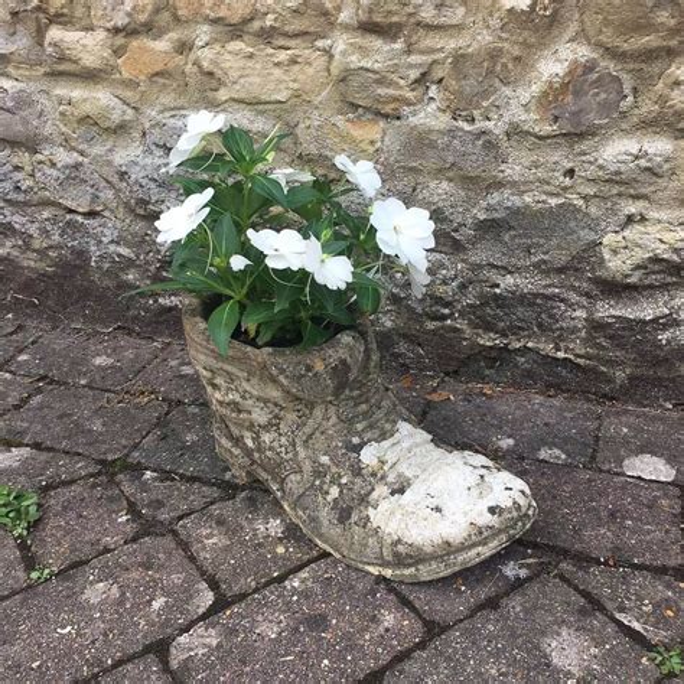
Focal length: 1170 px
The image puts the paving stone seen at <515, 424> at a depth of 44.9 inches.
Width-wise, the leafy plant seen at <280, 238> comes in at 8.4 inches.
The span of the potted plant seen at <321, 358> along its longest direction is 16.9 inches.
